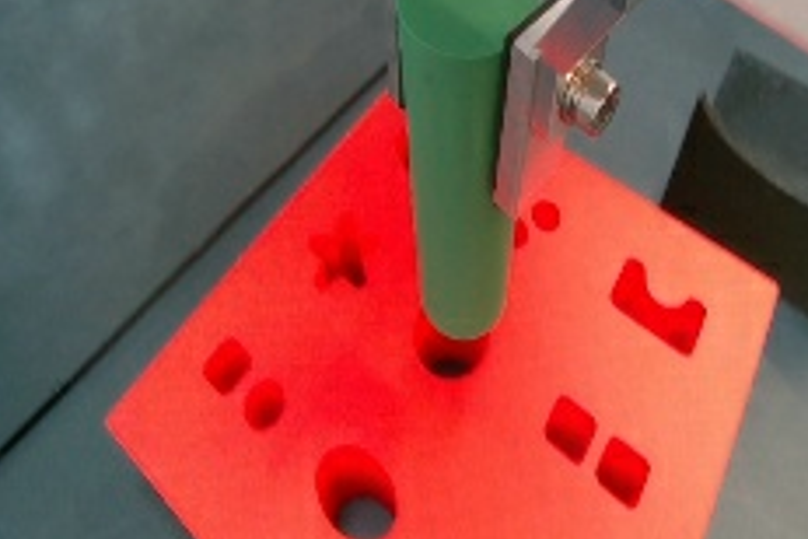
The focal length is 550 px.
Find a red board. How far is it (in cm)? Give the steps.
Position in the image: (564, 488)
Opposite edges: (176, 336), (713, 505)
Size in the image = √((713 − 176)² + (505 − 336)²) = 563 px
Physical size ≈ 24.5 cm
Depth = focal length × physical size ÷ size in the image = 550 × 24.5 ÷ 563 = 23.9 cm
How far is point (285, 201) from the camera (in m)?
0.364
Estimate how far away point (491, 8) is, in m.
0.121
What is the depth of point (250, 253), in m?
0.283
